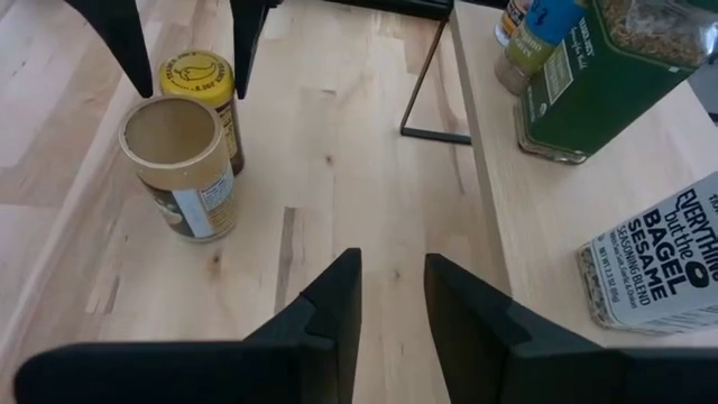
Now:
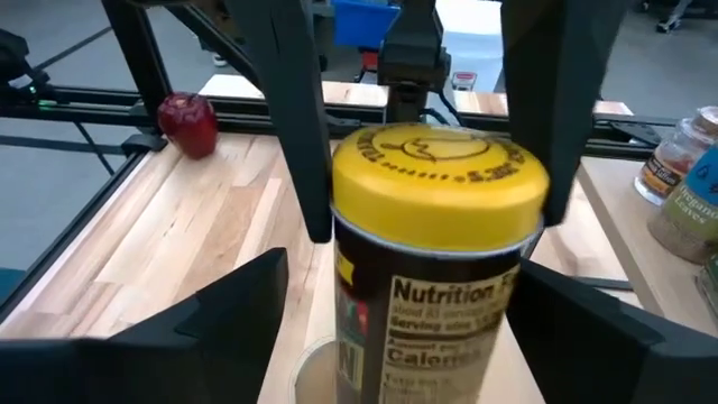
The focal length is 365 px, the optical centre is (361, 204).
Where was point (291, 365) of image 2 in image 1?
hidden
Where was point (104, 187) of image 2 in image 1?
out of view
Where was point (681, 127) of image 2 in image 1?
out of view
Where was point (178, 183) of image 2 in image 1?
[25, 16]
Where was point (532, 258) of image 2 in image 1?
[417, 118]
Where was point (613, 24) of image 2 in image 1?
moved
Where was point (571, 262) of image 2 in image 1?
[452, 122]
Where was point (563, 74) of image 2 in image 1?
moved
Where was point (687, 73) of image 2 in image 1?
out of view
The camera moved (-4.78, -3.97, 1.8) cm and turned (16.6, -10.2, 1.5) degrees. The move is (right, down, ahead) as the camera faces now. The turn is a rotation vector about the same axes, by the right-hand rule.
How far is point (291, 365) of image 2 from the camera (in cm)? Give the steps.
Match in image 1: hidden, so can't triangulate
Estimated depth ≈ 30.8 cm
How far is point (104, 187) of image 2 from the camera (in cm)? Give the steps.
Match in image 1: out of view, so can't triangulate
Estimated depth ≈ 45.8 cm
